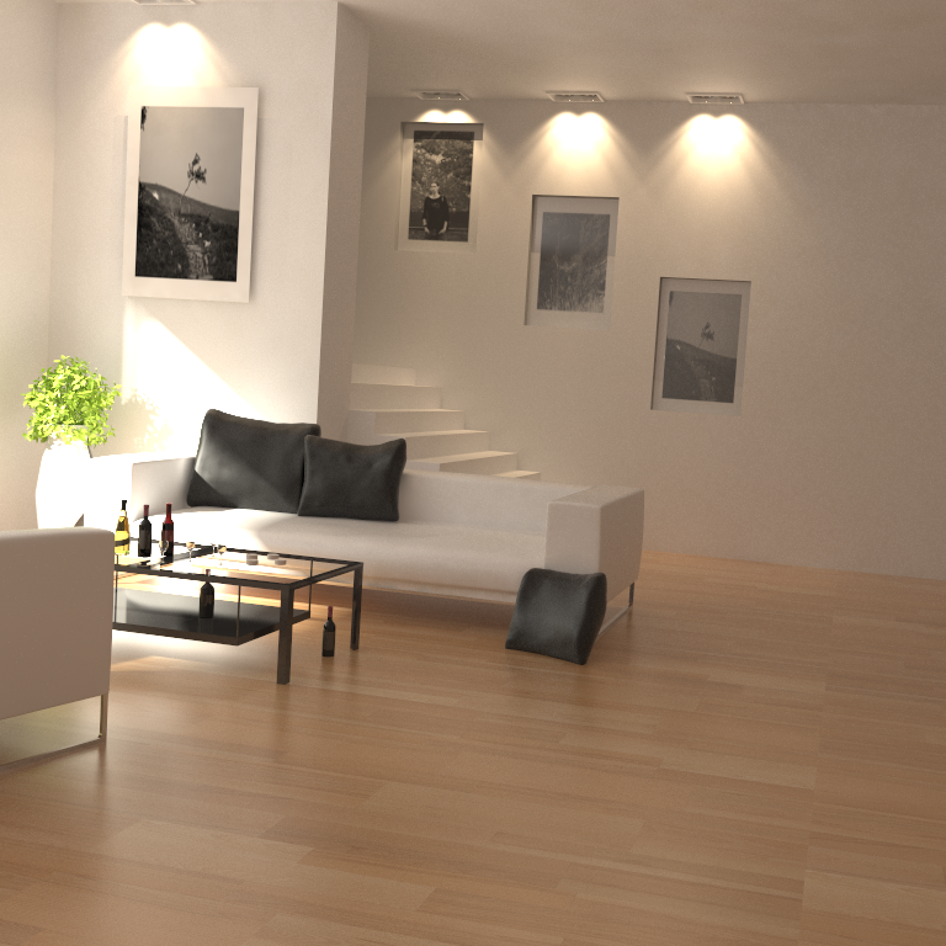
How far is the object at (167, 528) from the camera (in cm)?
509.5
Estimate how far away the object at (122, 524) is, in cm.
503.2
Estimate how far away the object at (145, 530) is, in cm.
501.6
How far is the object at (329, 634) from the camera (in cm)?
513.7
